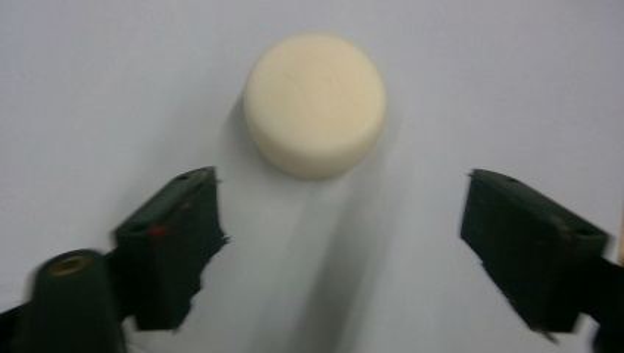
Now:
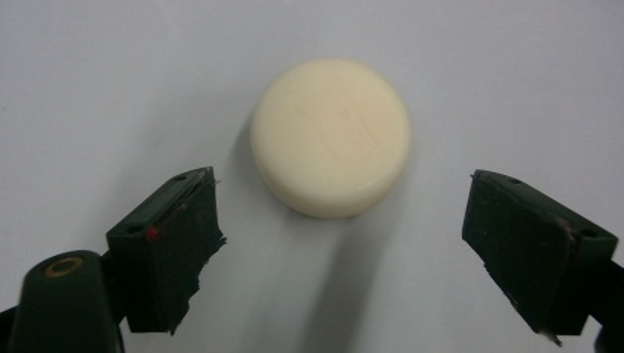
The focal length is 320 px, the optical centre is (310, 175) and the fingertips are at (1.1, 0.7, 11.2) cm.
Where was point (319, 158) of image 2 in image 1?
[304, 117]
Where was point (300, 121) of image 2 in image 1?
[289, 85]
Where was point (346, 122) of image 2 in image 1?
[329, 88]
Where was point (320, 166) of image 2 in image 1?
[304, 125]
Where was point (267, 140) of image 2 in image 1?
[258, 101]
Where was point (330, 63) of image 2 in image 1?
[318, 38]
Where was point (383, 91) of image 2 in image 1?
[364, 65]
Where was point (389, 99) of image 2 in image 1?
[369, 71]
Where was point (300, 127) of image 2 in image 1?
[289, 90]
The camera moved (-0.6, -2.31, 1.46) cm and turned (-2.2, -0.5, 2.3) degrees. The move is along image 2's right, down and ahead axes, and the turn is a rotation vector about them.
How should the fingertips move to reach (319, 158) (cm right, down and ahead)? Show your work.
Same point in image 1: (304, 117)
Lens distortion: small
Corrected for the turn = (304, 117) rotated by (2.2, 0.5, -2.3) degrees = (304, 104)
Shift in y = 104 - 158 = -54 px
Pixels from centre = 104 - 175 = -71 px
Depth = (focal length * move down - pixels from centre * move ahead) / shift = (320 * (-2.31) - (-71) * 1.46) / (-54) = (-739.2 - (-103.66)) / (-54) = -635.54 / (-54) = 11.8 cm
Right of the camera = (x - centre x) * depth / focal length = (319 - 310) * 11.8 / 320 = 0.3 cm
Down from the camera = (y - centre y) * depth / focal length = (158 - 175) * 11.8 / 320 = -0.6 cm
Offset = (right, down, depth) - fingertips = (0.3, -0.6, 11.8) - (1.1, 0.7, 11.2) = (-0.8, -1.3, 0.6) cm
If I closed now, would that point be between the fingertips? maybe
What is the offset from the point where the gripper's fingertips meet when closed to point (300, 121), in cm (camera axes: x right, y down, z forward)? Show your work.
Same point in image 1: (289, 85)
Lens distortion: small
Corrected for the turn = (289, 85) rotated by (2.2, 0.5, -2.3) degrees = (288, 73)
Shift in y = 73 - 121 = -48 px
Pixels from centre = 73 - 175 = -102 px
Depth = (focal length * move down - pixels from centre * move ahead) / shift = (320 * (-2.31) - (-102) * 1.46) / (-48) = (-739.2 - (-148.92)) / (-48) = -590.28 / (-48) = 12.3 cm
Right of the camera = (x - centre x) * depth / focal length = (300 - 310) * 12.3 / 320 = -0.4 cm
Down from the camera = (y - centre y) * depth / focal length = (121 - 175) * 12.3 / 320 = -2.1 cm
Offset = (right, down, depth) - fingertips = (-0.4, -2.1, 12.3) - (1.1, 0.7, 11.2) = (-1.5, -2.8, 1.1) cm
If I closed now, would that point be between the fingertips? no
